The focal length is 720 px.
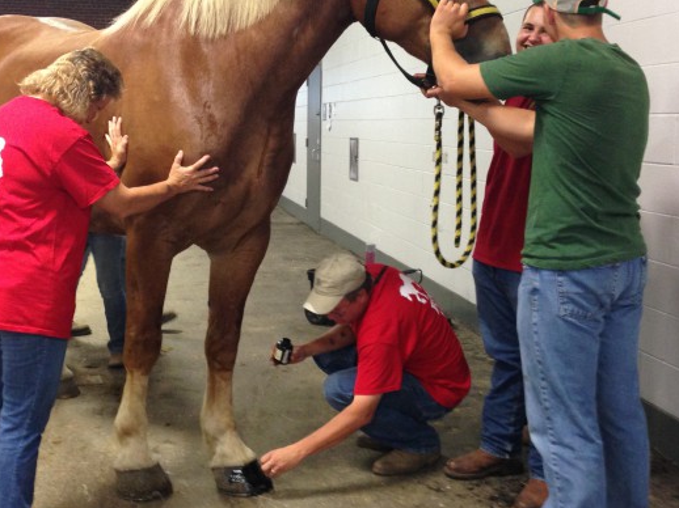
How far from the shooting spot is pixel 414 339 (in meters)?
2.33

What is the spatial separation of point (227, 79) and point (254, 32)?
0.16 m

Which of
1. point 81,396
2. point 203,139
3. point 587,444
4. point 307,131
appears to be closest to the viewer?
point 587,444

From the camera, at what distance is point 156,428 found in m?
2.87

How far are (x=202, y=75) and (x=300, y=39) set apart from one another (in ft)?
1.04

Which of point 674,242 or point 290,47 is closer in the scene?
point 290,47

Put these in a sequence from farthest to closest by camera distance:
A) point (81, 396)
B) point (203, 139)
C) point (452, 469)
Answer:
point (81, 396) → point (452, 469) → point (203, 139)

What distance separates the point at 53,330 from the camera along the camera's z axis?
68.1 inches

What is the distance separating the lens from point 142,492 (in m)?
2.28

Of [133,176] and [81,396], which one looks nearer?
[133,176]

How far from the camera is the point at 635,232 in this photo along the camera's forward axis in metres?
1.72

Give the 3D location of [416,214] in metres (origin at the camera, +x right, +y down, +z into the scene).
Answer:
(0.54, -0.29, 5.17)

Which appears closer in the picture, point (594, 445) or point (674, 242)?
point (594, 445)

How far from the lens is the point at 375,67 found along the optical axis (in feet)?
19.8

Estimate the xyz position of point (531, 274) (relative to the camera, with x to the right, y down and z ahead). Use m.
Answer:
(0.44, 0.05, 1.72)

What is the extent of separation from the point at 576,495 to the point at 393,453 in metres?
0.98

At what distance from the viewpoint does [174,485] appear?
2.41 metres

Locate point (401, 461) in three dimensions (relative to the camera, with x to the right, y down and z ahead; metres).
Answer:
(0.21, 0.71, 2.54)

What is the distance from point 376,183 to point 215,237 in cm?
381

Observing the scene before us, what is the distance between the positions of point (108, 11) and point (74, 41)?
11.9 metres

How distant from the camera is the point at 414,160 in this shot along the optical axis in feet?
16.8

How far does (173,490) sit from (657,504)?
5.05 ft

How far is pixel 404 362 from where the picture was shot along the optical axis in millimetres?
2421
